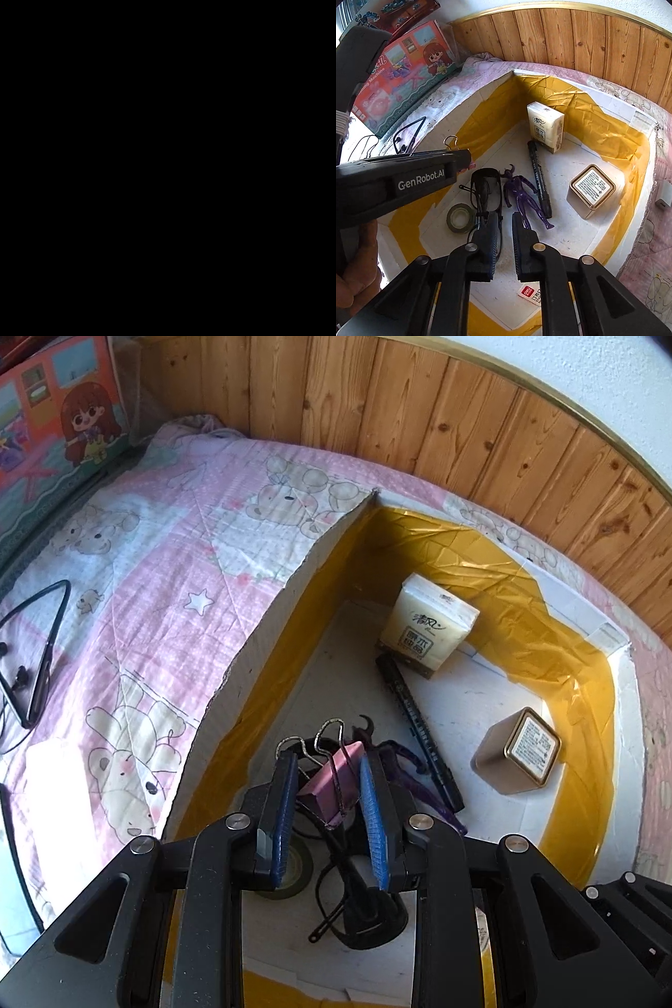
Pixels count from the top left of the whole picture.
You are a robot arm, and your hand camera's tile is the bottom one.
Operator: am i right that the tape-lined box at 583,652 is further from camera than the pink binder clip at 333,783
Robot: Yes.
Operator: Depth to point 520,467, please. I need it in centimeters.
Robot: 31.6 centimeters.
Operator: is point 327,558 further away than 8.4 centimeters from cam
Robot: Yes.
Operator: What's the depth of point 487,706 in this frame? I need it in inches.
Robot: 10.1 inches.
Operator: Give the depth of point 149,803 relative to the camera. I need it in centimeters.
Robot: 18.6 centimeters.
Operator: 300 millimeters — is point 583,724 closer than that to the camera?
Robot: Yes.
